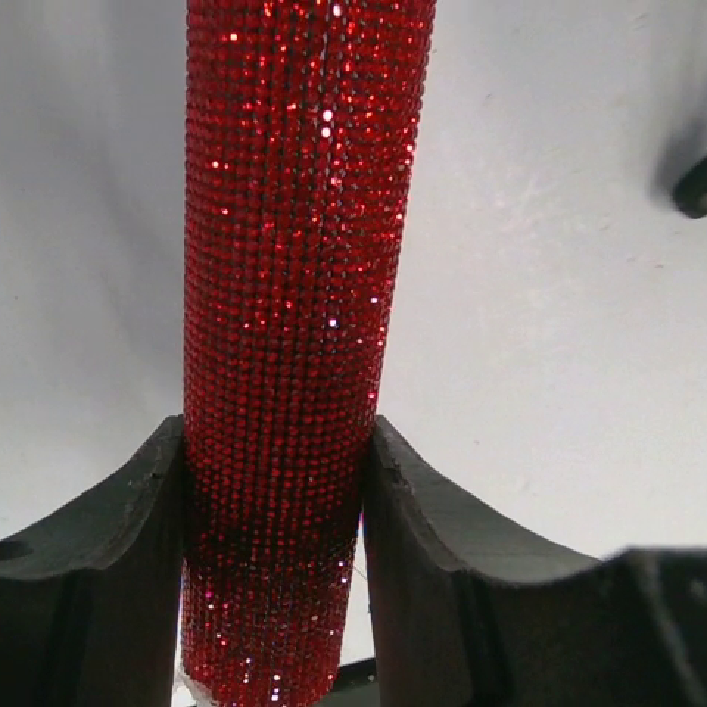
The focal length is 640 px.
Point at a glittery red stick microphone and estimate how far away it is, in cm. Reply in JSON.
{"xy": [304, 65], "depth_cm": 8.8}
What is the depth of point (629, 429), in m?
0.20
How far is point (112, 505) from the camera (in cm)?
9.3
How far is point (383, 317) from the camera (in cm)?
11.2
